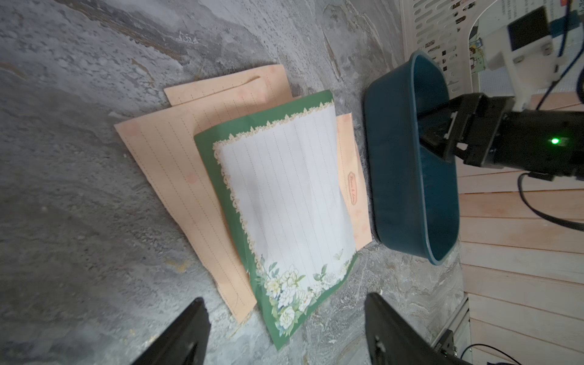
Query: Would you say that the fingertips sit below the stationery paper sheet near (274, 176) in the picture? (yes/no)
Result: Yes.
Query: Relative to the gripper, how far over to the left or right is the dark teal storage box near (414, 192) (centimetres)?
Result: 13.8 centimeters right or so.
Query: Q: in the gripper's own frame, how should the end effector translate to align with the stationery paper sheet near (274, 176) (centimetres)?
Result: 0.9 centimeters left and 2.7 centimeters up, then it's aligned.
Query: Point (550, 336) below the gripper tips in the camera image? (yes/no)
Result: Yes.
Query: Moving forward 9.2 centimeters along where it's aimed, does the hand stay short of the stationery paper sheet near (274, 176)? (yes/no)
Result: no
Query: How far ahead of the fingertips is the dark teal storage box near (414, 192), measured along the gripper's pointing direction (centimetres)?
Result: 13.2 centimeters from the fingertips.
